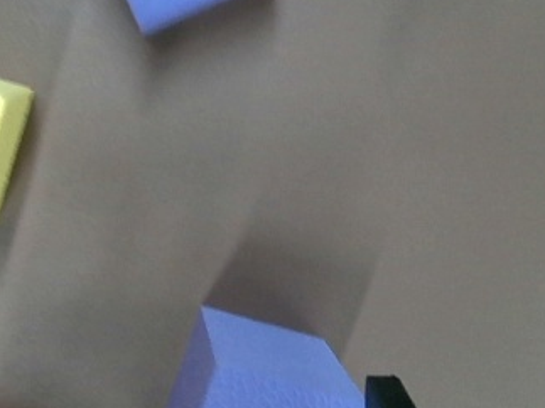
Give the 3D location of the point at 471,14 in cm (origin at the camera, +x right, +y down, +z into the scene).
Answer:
(8.6, -8.3, 28.7)

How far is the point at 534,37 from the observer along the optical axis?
11.61 inches

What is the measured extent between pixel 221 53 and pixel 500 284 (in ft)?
0.554

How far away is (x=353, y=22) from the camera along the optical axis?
0.277 meters

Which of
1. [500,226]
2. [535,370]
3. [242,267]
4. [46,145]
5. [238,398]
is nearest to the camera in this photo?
[238,398]

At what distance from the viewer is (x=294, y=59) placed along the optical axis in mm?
276

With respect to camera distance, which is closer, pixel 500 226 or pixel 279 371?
pixel 279 371

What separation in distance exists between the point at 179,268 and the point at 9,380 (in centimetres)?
8.9

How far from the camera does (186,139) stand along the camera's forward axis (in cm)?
27.4

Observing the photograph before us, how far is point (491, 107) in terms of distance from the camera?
298 millimetres

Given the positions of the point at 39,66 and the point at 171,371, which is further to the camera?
the point at 171,371

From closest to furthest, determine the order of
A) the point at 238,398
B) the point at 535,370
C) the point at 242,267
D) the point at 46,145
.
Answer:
the point at 238,398
the point at 46,145
the point at 242,267
the point at 535,370

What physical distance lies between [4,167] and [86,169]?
0.040 m

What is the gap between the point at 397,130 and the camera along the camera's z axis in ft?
0.956

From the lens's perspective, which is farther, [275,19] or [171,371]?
[171,371]

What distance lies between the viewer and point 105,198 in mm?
272

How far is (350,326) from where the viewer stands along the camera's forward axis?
308 millimetres

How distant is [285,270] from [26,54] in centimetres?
14.5

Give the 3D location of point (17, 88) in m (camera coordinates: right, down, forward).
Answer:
(-0.098, -0.044, 0.241)

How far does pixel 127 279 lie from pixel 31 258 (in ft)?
0.137

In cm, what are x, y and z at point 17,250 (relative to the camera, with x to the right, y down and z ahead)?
(-10.8, 2.0, 26.9)

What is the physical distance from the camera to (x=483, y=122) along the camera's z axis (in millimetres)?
299

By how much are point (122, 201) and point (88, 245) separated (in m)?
0.024
